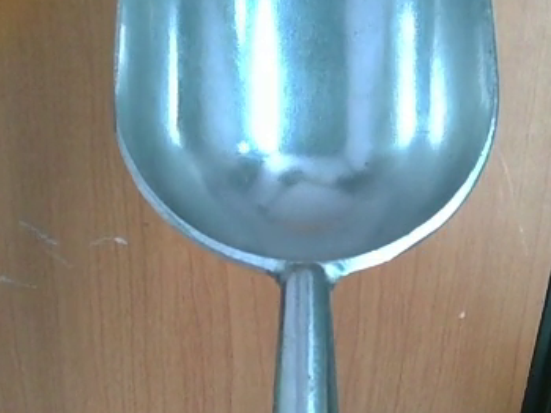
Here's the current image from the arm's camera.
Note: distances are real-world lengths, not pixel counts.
Prompt: Measure the straight-line distance from point (183, 137) to point (521, 235). Round it.
Response: 23 cm.

Prompt: How far from point (411, 120) is point (507, 136)? Round it.
Response: 19 cm.

Prompt: In this image, is point (183, 137) over 4.5 cm away from the camera? Answer yes or no.
Response: Yes.

